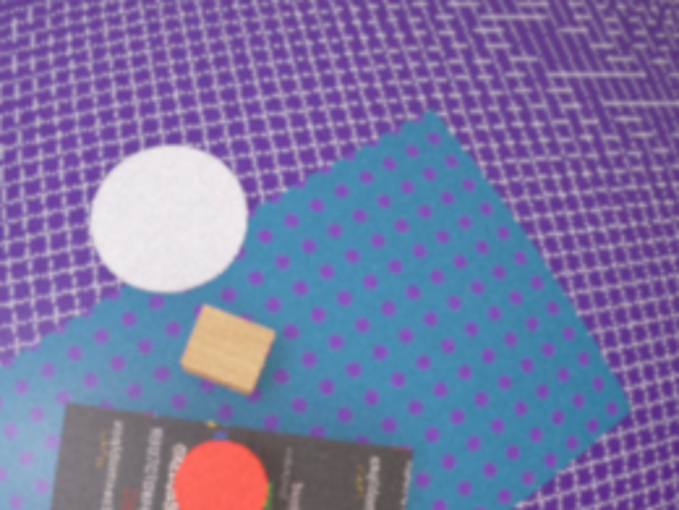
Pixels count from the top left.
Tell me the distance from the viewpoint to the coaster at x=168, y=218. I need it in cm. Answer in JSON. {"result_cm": 35.2}
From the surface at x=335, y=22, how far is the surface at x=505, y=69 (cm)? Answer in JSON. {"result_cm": 11.8}
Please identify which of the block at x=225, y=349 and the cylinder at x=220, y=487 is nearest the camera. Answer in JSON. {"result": "cylinder"}
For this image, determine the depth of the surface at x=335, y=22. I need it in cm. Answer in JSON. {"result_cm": 41.7}
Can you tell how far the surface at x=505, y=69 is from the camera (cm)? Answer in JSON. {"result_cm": 42.7}
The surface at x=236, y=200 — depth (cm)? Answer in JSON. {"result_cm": 36.1}
